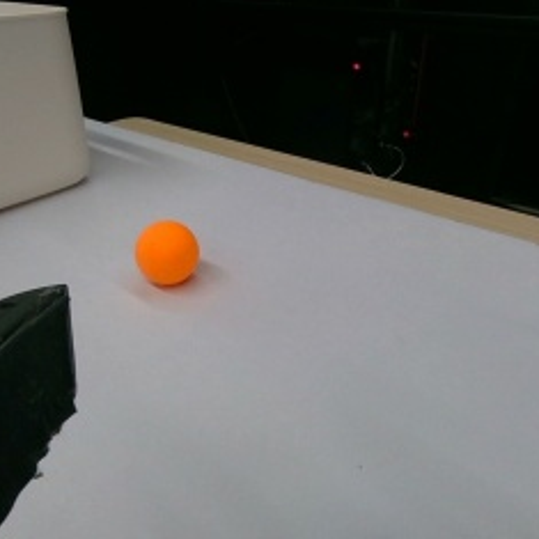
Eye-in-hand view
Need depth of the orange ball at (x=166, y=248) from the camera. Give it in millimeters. 299 millimetres
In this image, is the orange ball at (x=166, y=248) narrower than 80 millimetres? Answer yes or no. Yes
